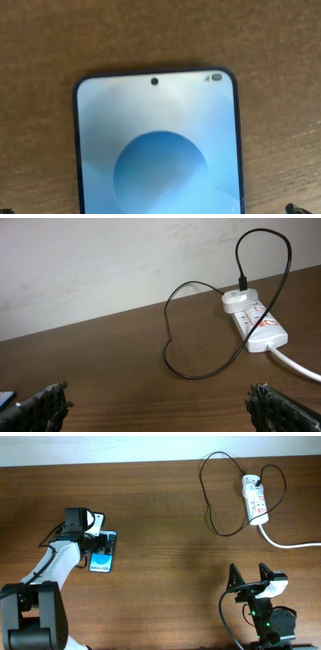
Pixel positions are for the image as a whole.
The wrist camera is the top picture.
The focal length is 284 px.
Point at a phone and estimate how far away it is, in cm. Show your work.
Position in the image: (158, 168)
Opposite edges: (79, 183), (241, 173)
Size in the image = √((241 - 79)² + (183 - 173)²) = 162 px
True size ≈ 7.4 cm
Depth = focal length · true size / size in the image = 284 · 7.4 / 162 = 13.0 cm
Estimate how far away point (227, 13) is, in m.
0.138
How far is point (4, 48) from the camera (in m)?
0.134
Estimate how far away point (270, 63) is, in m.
0.139
